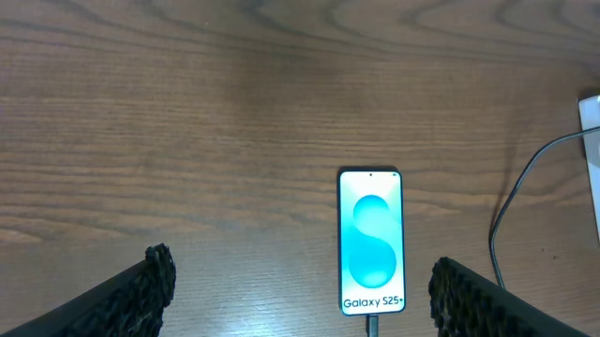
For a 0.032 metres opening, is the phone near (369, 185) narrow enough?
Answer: nope
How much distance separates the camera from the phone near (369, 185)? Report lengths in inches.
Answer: I'd say 13.5 inches.
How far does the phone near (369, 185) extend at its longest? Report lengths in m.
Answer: Around 0.161 metres long.
